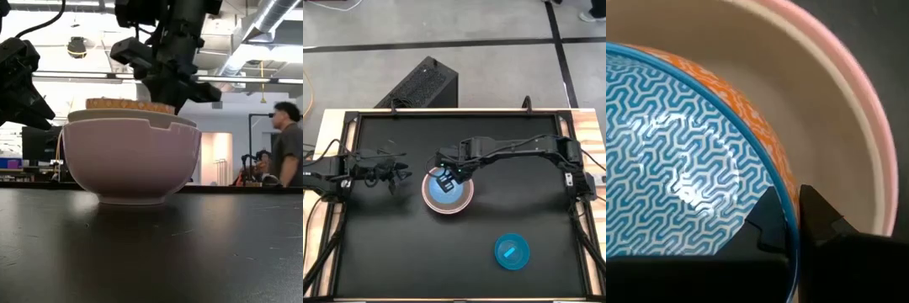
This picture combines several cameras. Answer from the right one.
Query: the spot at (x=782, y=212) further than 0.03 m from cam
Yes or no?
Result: Yes.
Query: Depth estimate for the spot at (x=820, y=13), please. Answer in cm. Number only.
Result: 20.7
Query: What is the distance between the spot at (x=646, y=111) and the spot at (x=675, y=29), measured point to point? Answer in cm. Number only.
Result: 5.4
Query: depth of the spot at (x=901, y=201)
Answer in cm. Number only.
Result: 20.9
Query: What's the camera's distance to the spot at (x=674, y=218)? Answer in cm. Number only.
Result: 14.8
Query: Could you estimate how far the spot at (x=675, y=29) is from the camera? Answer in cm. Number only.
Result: 15.0
